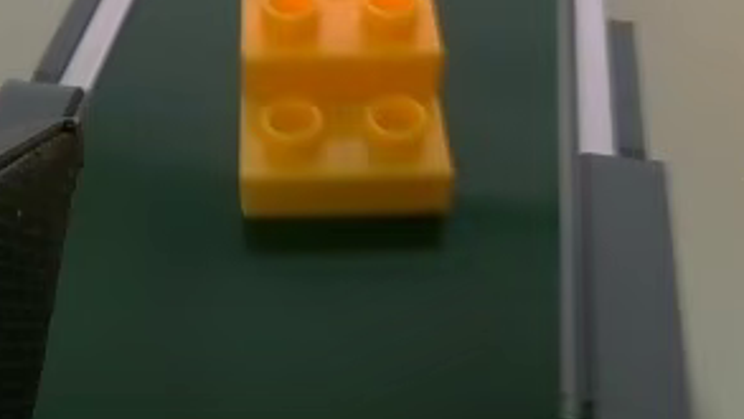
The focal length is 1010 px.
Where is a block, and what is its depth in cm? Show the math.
Location: (341, 128)
Edges: (242, 68), (443, 68)
Apparent span = 443 - 242 = 201 px
Real span ~ 3.0 cm
Depth = focal length * real span / apparent span = 1010 * 3.0 / 201 = 15.1 cm
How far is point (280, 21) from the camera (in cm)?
15.0
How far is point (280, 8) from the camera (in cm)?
15.5
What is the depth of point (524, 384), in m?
0.13
